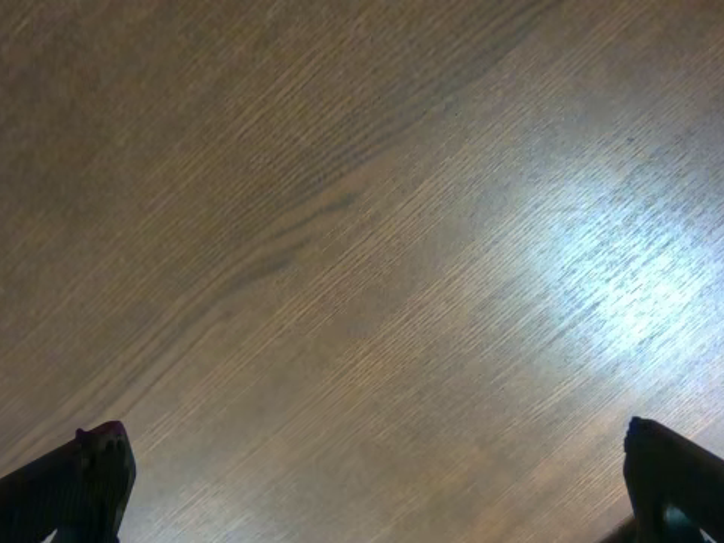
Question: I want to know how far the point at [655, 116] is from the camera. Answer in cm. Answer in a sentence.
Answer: Looking through the camera, the point at [655, 116] is about 27.9 centimeters away.

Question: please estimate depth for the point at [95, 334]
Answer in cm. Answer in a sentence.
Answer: From the lens, the point at [95, 334] is about 27.7 centimeters away.

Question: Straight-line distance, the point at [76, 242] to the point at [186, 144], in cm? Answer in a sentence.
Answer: Taking depth into account, the point at [76, 242] and the point at [186, 144] are 8.0 centimeters apart.

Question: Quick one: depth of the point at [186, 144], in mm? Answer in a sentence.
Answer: Relative to the camera, the point at [186, 144] sits at a depth of 257 millimeters.

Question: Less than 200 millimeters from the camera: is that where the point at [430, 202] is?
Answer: no

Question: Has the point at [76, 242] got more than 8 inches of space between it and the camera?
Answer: yes

